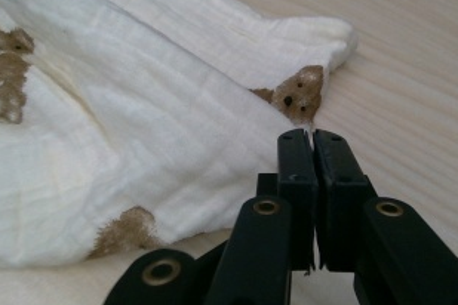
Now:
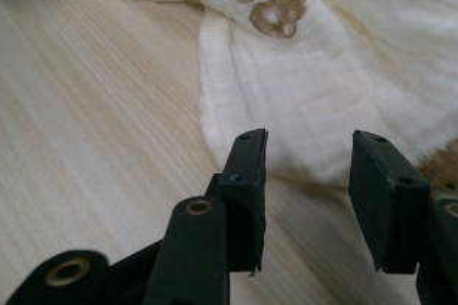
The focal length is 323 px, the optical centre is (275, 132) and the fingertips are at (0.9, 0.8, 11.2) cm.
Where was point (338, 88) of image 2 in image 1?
[61, 167]
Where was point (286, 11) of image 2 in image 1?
[7, 99]
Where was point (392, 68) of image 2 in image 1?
[110, 142]
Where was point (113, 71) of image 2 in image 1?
out of view
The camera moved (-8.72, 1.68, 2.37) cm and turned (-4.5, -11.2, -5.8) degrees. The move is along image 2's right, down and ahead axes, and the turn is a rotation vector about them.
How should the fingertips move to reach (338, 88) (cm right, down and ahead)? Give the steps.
In image 1: (61, 167)
Lens distortion: small
Without the rotation = (61, 167) rotated by (4.5, 11.2, 5.8) degrees = (142, 123)
Disparity in x = 142 - 338 = -196 px
Pixels from centre = 142 - 275 = -133 px
Depth = (focal length * move right - pixels from centre * move ahead) / disparity = (323 * (-8.72) - (-133) * 2.37) / (-196) = (-2816.56 - (-315.21)) / (-196) = -2501.35 / (-196) = 12.8 cm
Right of the camera = (x - centre x) * depth / focal length = (338 - 275) * 12.8 / 323 = 2.5 cm
Down from the camera = (y - centre y) * depth / focal length = (88 - 132) * 12.8 / 323 = -1.7 cm
From the fingertips = (right, down, depth) - fingertips = (2.5, -1.7, 12.8) - (0.9, 0.8, 11.2) = (1.6, -2.5, 1.6) cm
Between the fingers? no
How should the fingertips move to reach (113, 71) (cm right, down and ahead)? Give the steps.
In image 1: out of view, so can't triangulate
Depth by eye ~ 15.1 cm
Right of the camera = (x - centre x) * depth / focal length = (113 - 275) * 15.1 / 323 = -7.6 cm
Down from the camera = (y - centre y) * depth / focal length = (71 - 132) * 15.1 / 323 = -2.9 cm
From the fingertips = (right, down, depth) - fingertips = (-7.6, -2.9, 15.1) - (0.9, 0.8, 11.2) = (-8.5, -3.7, 3.9) cm
Between the fingers? no
